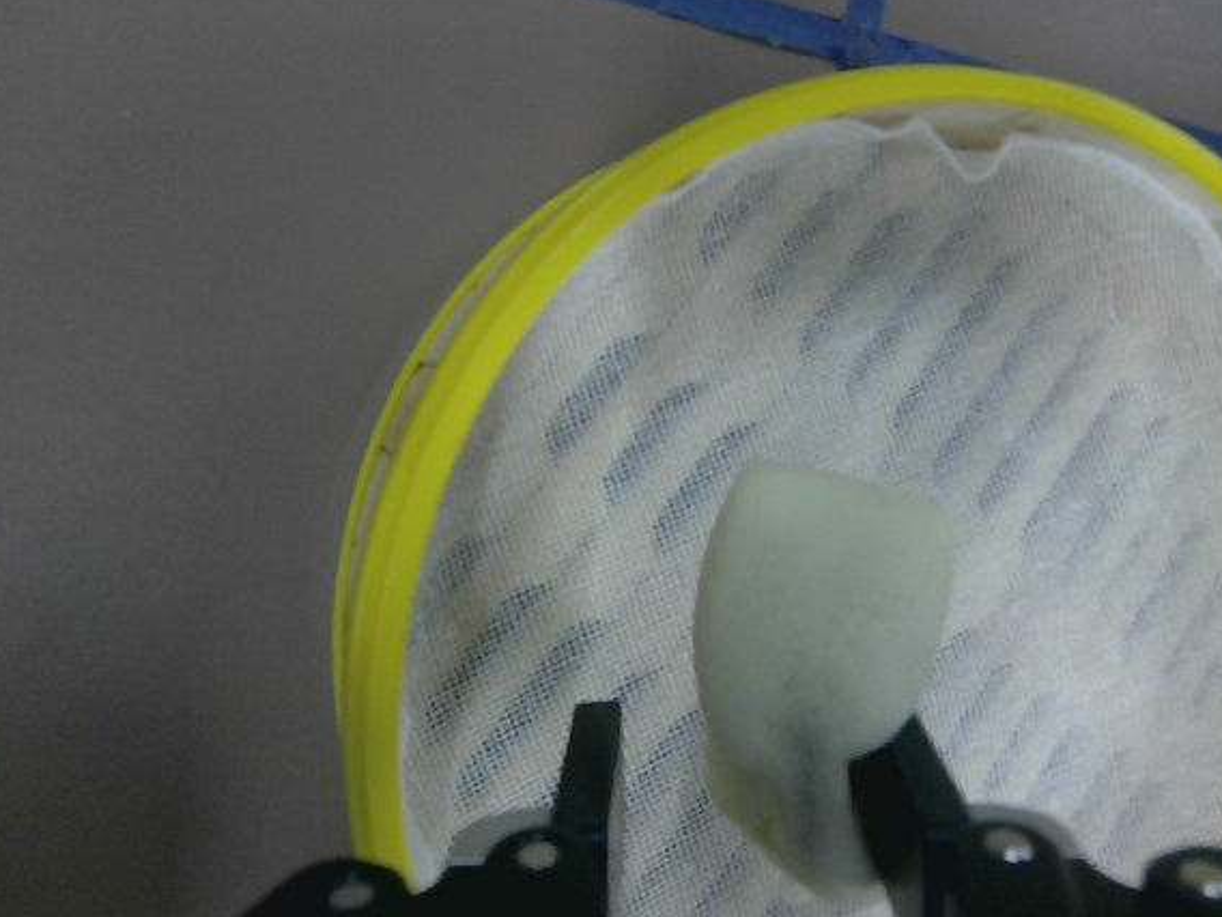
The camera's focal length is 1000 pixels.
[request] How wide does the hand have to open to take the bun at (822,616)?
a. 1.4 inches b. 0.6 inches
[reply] a
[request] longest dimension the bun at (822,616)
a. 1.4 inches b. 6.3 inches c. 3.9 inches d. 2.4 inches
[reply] d
